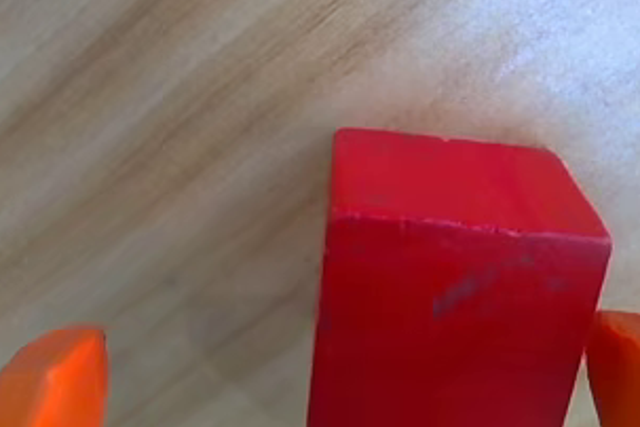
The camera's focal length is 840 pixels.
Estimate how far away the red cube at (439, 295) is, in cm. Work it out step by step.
Real size: about 3.9 cm
Edge pixels: (322, 284), (593, 311)
Size in pixels = sqrt((593 - 322)^2 + (311 - 284)^2) = 272 px
Distance from the camera = focal length * real size / size in pixels = 840 * 3.9 / 272 = 12.0 cm
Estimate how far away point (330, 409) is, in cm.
13.0
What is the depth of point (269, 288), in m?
0.166
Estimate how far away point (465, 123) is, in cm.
14.8
